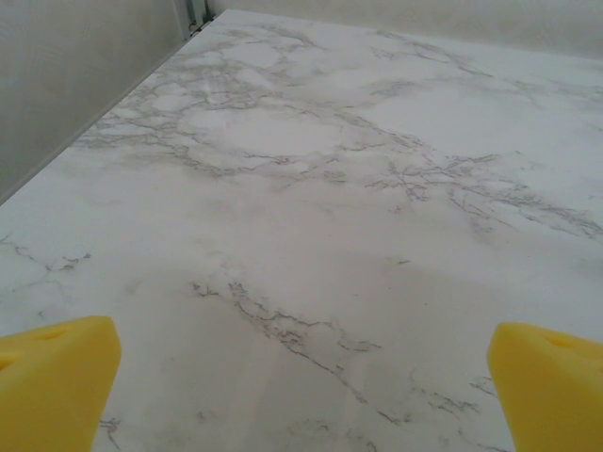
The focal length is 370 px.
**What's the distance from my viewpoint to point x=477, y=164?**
Depth: 0.246 meters.

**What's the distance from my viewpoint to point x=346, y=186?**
Depth: 0.233 meters.

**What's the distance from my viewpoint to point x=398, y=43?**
Depth: 0.356 meters.

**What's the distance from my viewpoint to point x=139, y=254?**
Depth: 0.202 meters.

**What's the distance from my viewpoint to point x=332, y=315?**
Depth: 0.179 meters.

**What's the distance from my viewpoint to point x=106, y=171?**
Depth: 0.245 meters.

